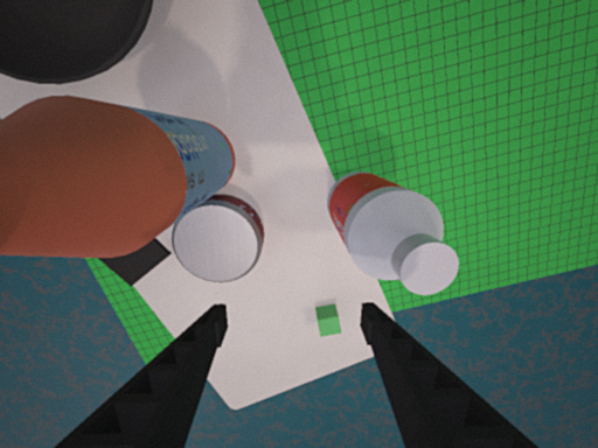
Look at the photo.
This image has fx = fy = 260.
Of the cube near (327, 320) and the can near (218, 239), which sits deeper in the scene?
It's the cube.
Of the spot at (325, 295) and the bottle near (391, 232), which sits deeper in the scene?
It's the spot at (325, 295).
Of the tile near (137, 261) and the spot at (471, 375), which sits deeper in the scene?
It's the spot at (471, 375).
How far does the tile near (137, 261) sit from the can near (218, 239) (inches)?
Close to 4.3 in.
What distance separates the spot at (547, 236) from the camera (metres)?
Around 0.293 m.
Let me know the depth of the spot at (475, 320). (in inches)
Looks like 53.1 in.
